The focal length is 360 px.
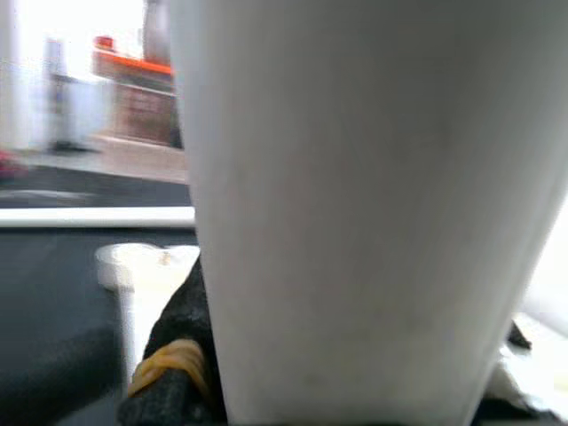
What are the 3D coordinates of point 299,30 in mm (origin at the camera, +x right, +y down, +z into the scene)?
(2, -22, 45)

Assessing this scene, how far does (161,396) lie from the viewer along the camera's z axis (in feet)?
0.203

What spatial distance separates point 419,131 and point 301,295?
0.029 metres

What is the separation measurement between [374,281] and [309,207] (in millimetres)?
15

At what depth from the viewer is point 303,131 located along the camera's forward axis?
4.8cm

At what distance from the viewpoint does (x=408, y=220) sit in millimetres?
49

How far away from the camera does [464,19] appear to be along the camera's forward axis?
1.63 inches

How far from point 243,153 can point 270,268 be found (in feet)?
0.059

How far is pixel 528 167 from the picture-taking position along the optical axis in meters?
0.049

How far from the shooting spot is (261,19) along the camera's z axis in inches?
1.82

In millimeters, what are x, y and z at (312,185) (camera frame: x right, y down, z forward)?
(4, -3, 49)

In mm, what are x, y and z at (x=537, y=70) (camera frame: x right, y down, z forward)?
(32, -17, 45)

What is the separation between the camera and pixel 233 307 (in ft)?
0.207

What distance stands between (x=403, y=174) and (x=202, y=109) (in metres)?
0.030

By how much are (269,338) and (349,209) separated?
0.090ft

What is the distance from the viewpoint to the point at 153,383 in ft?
0.206

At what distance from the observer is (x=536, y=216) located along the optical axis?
5.4cm

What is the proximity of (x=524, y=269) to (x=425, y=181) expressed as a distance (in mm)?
28
